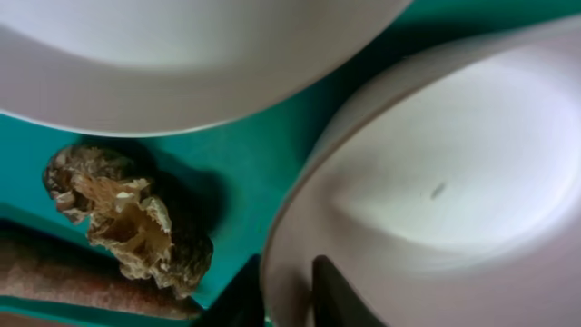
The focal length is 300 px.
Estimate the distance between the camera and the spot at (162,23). Around 8.7 centimeters.
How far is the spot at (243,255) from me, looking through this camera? Around 13.7 centimeters.
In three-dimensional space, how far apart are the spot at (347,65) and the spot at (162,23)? Around 5.7 centimeters.
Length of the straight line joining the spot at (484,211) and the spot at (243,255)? Around 10.3 centimeters.
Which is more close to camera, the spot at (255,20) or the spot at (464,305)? The spot at (255,20).
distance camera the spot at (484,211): Around 11.4 centimeters.
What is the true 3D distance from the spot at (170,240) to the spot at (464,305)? Around 12.1 centimeters.
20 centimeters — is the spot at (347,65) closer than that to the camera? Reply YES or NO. YES.
